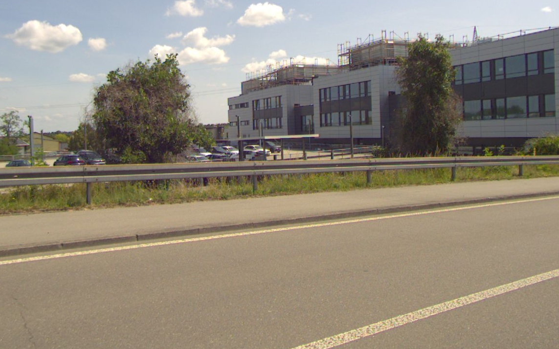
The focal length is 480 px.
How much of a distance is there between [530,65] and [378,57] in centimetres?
2935

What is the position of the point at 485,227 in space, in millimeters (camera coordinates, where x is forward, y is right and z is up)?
(8195, 3173, -777)

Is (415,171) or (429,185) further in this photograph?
(415,171)

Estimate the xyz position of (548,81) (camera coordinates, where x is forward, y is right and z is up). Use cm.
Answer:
(5336, 2730, 939)

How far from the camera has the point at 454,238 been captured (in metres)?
7.19

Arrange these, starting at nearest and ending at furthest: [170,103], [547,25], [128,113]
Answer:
[128,113] < [170,103] < [547,25]

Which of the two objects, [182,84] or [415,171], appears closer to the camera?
[182,84]

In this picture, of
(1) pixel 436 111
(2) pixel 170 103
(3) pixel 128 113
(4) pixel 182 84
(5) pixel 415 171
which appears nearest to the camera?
(3) pixel 128 113

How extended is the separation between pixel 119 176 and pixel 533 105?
5474 cm

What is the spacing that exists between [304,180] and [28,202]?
6.92 m

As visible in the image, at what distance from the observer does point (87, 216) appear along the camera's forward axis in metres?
7.41

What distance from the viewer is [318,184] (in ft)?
40.3

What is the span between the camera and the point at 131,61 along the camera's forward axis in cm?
1318

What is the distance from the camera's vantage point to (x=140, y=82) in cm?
1287

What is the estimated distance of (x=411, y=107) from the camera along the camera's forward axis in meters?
20.5

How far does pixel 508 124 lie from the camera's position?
5707 centimetres

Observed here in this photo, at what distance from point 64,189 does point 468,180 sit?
11.4m

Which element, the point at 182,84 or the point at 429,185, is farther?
the point at 182,84

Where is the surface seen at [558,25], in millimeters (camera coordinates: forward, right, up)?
(51394, 27448, 14508)

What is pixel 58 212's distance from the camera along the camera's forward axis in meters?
7.64

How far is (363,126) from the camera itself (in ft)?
257

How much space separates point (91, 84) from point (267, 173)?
5.47m

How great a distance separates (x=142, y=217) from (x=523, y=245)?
5.33 m
